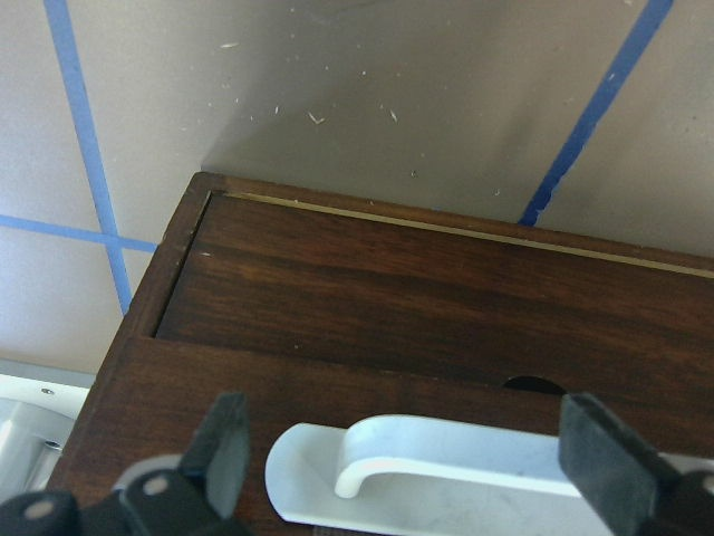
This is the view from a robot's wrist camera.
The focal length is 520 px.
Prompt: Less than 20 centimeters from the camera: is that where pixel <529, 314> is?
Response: no

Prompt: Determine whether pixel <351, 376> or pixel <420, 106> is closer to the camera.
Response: pixel <351, 376>

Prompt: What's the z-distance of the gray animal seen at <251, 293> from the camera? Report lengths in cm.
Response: not in frame

